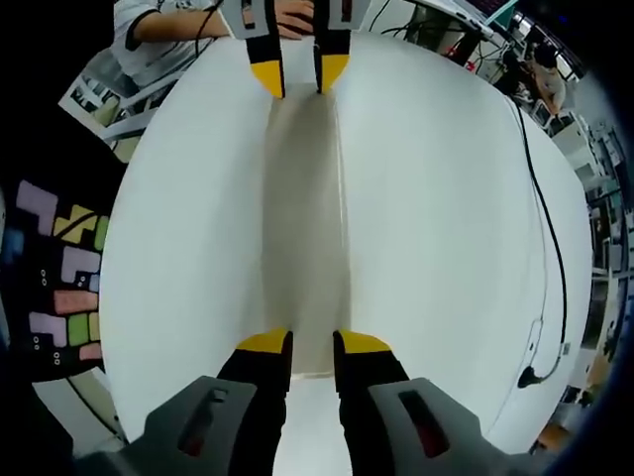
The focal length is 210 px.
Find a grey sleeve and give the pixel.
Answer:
[127, 18]

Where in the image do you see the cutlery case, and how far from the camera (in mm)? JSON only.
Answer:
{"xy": [305, 218], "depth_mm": 130}

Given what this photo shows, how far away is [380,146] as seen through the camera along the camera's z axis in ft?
0.567

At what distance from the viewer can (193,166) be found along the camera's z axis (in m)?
0.166

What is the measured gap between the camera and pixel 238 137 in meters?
0.172

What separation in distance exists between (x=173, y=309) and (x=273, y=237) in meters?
0.117

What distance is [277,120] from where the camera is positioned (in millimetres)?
142

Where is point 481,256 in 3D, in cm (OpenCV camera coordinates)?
(16.8, 1.9, 15.9)

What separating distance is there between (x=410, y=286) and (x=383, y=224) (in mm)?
55

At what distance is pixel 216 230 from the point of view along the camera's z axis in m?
0.157

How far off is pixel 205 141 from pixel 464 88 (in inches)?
14.76

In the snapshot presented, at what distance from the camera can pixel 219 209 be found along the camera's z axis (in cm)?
16.0

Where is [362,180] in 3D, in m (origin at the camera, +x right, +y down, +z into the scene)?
(0.040, -0.047, 0.166)

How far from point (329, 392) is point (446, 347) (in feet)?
0.368

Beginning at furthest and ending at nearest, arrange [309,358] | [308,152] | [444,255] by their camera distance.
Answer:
1. [444,255]
2. [308,152]
3. [309,358]

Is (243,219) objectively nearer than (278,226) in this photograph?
No

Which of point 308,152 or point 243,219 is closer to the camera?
point 308,152

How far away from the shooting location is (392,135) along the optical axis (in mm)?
176

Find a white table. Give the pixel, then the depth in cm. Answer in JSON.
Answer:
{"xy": [446, 198], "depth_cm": 16.7}

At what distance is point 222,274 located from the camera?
0.497ft

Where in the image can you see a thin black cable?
[557,250]
